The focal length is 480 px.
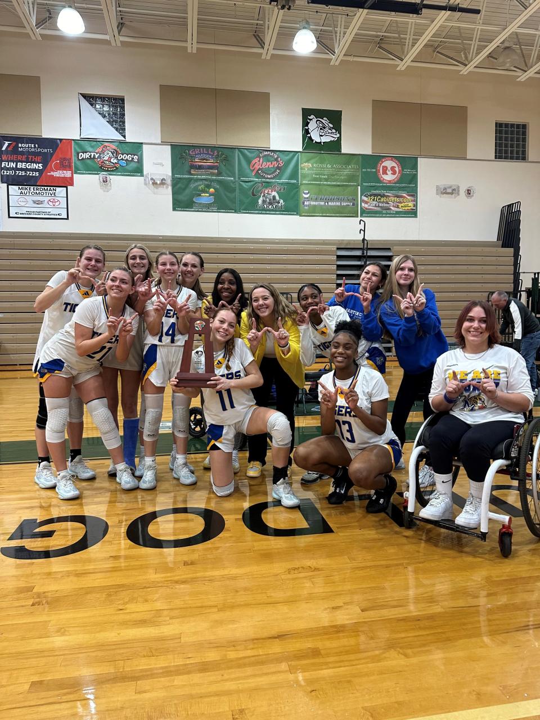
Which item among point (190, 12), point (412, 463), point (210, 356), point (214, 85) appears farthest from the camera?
point (214, 85)

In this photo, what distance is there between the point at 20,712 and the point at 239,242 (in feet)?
31.0

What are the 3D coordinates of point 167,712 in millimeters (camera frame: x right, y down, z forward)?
(-288, 997, 1368)

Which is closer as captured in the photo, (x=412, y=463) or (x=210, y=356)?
(x=412, y=463)

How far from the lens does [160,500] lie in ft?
9.61

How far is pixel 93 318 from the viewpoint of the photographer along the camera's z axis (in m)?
2.88

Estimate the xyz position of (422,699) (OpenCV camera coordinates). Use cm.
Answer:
(45, 99, 142)

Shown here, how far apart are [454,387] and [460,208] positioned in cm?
997

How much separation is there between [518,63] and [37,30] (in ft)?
30.6

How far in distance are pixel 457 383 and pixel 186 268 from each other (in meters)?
1.92

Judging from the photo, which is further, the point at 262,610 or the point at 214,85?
the point at 214,85

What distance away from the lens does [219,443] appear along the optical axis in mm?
2910

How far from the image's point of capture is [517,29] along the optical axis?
345 inches

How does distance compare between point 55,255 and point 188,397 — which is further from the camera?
point 55,255

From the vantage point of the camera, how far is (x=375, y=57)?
10094 millimetres

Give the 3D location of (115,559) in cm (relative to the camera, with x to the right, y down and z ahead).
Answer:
(-72, 93, 226)

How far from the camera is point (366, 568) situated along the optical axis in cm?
216

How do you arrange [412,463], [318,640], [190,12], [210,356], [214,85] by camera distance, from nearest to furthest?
[318,640]
[412,463]
[210,356]
[190,12]
[214,85]

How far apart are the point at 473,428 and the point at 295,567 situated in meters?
1.05

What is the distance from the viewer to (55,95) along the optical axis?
9398 millimetres

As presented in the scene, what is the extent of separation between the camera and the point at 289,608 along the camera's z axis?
187cm

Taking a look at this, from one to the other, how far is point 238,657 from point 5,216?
32.9ft

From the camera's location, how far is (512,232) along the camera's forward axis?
422 inches
